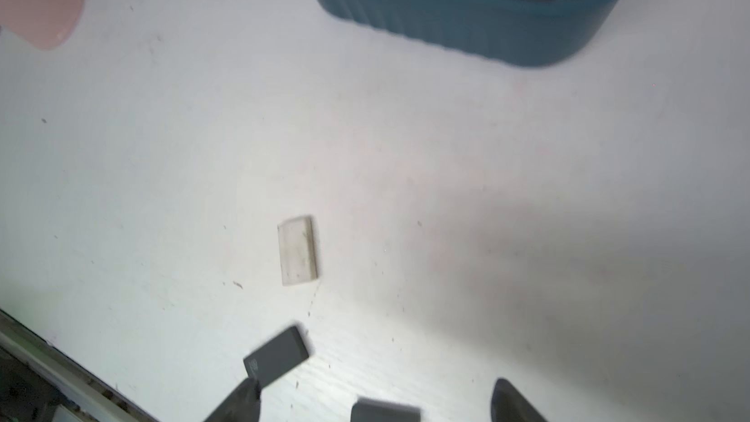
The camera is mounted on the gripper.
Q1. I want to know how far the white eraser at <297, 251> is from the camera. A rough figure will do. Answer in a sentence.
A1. The camera sees the white eraser at <297, 251> at a depth of 23 centimeters.

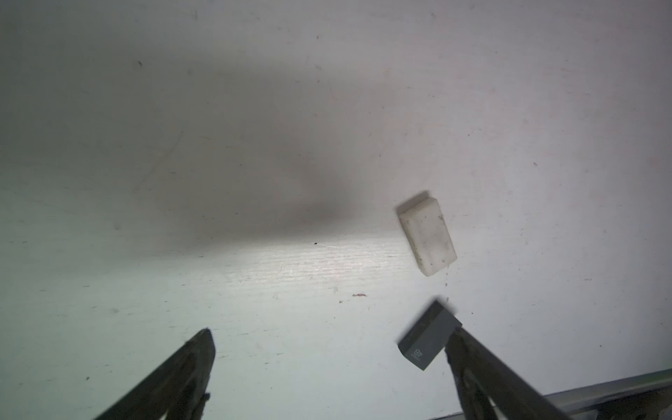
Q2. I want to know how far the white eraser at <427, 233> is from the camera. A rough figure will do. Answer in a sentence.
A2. The camera sees the white eraser at <427, 233> at a depth of 15 centimeters.

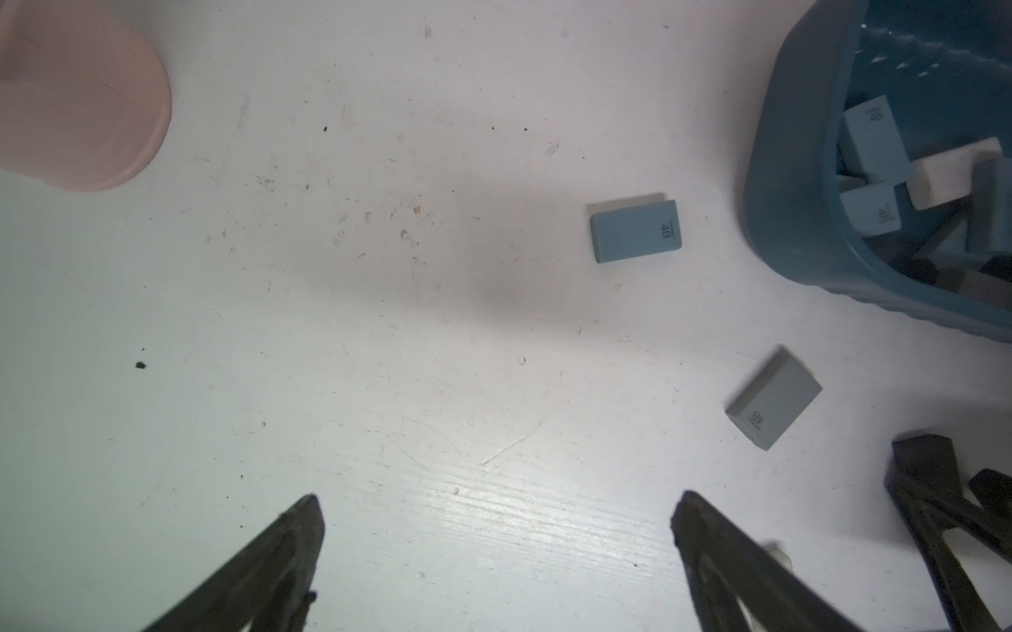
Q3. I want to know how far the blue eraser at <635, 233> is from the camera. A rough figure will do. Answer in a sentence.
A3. The camera sees the blue eraser at <635, 233> at a depth of 19 centimeters.

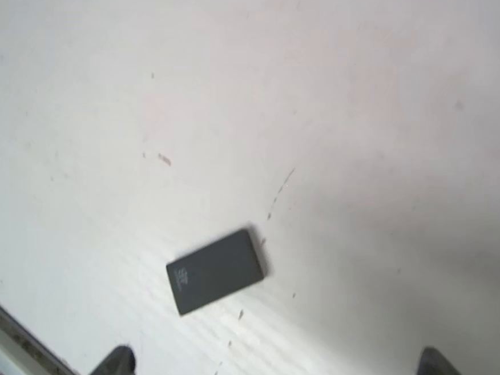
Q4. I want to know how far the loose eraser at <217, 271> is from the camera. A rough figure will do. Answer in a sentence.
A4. The camera sees the loose eraser at <217, 271> at a depth of 19 centimeters.

